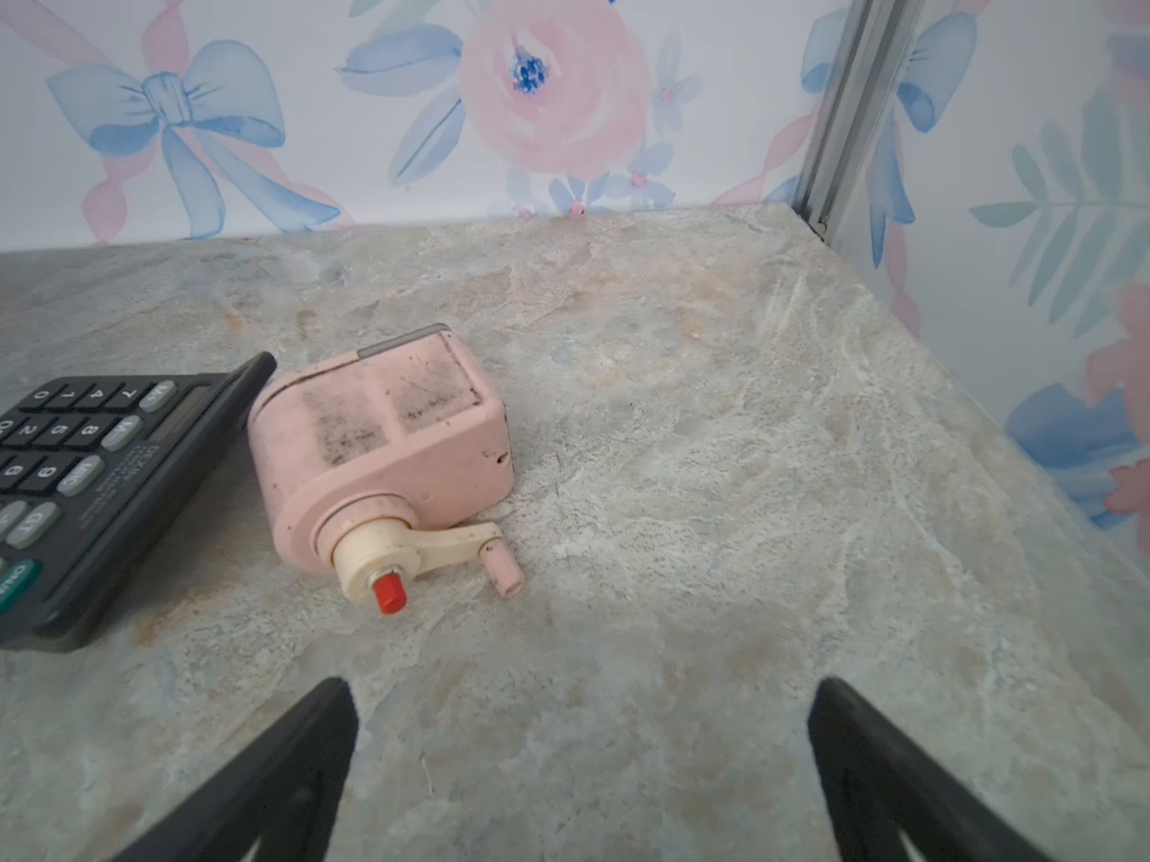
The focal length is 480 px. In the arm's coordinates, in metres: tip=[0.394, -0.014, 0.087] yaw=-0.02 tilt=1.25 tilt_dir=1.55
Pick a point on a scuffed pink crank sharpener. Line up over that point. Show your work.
Scuffed pink crank sharpener: pixel (383, 447)
Going straight down, the gripper lands at: (587, 797)
Error right in the picture ≈ -0.072 m
Error up in the picture ≈ 0.083 m
Picture right, in the arm's axes = (cos(yaw), sin(yaw)) = (cos(-0.02), sin(-0.02)) = (1.000, -0.020)
Picture up, in the arm's axes = (-sin(yaw), cos(yaw)) = (0.020, 1.000)
Move = error right * picture right + error up * picture up = -0.072 * (1.000, -0.020) + 0.083 * (0.020, 1.000) = (-0.070, 0.084) m
Goal = tip + move = (0.394, -0.014) + (-0.070, 0.084) = (0.324, 0.070) m
Distance to move = sqrt((-0.070)^2 + 0.084^2) = 0.109 m
Lined up already (within 0.02 m)? 0.109 >= 0.02, so no
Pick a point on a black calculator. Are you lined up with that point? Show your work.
Black calculator: pixel (70, 478)
Going straight down, the gripper lands at: (587, 797)
Error right in the picture ≈ -0.207 m
Error up in the picture ≈ 0.090 m
Picture right, in the arm's axes = (cos(yaw), sin(yaw)) = (cos(-0.02), sin(-0.02)) = (1.000, -0.020)
Picture up, in the arm's axes = (-sin(yaw), cos(yaw)) = (0.020, 1.000)
Move = error right * picture right + error up * picture up = -0.207 * (1.000, -0.020) + 0.090 * (0.020, 1.000) = (-0.205, 0.094) m
Goal = tip + move = (0.394, -0.014) + (-0.205, 0.094) = (0.189, 0.080) m
Distance to move = sqrt((-0.205)^2 + 0.094^2) = 0.226 m
Lined up (within 0.02 m)? 0.226 >= 0.02, so no
